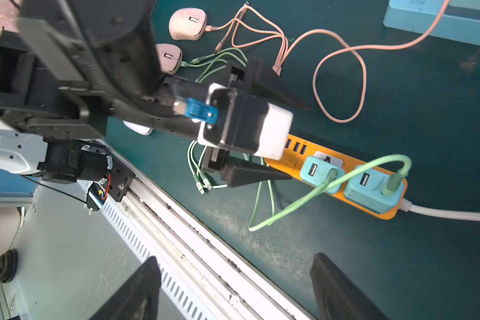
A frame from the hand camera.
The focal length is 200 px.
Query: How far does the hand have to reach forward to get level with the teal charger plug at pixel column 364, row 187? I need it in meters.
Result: 0.089
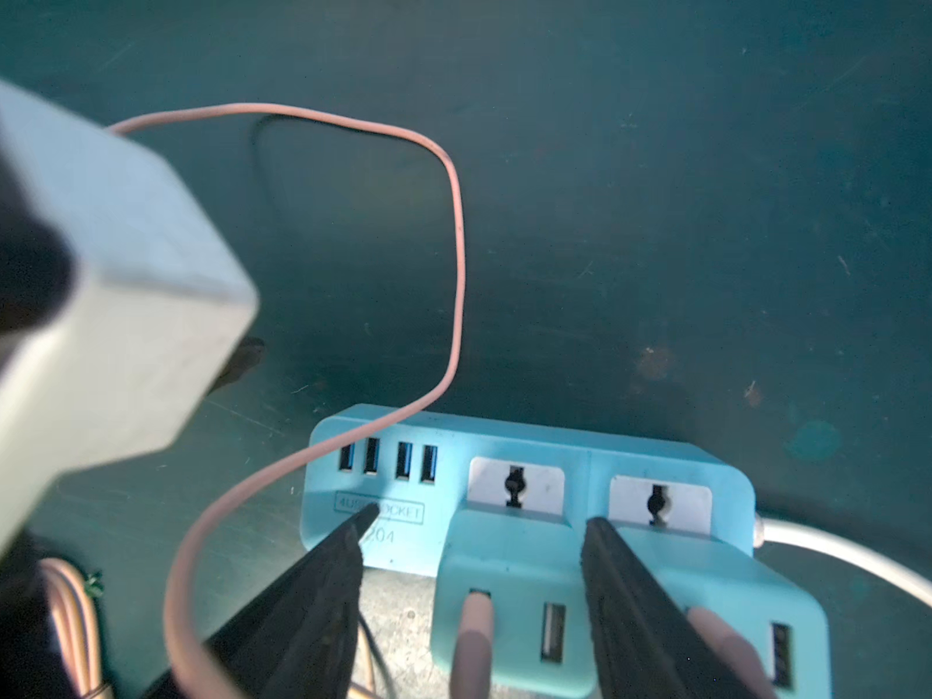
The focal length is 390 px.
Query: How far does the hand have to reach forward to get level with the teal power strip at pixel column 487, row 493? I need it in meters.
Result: 0.038
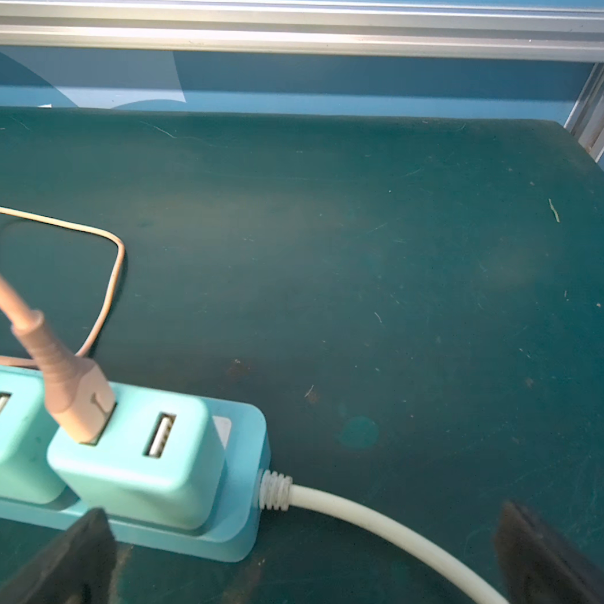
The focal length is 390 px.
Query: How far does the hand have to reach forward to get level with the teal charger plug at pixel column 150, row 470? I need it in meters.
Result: 0.017
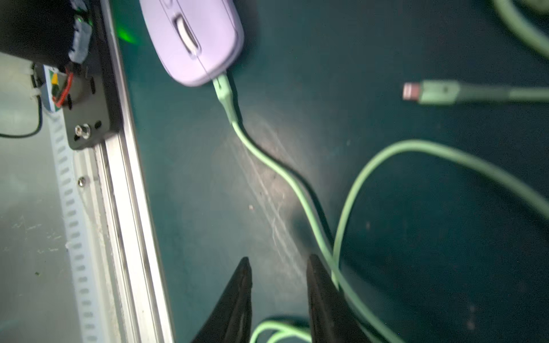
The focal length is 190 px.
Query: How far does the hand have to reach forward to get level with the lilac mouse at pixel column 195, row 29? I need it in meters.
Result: 0.079
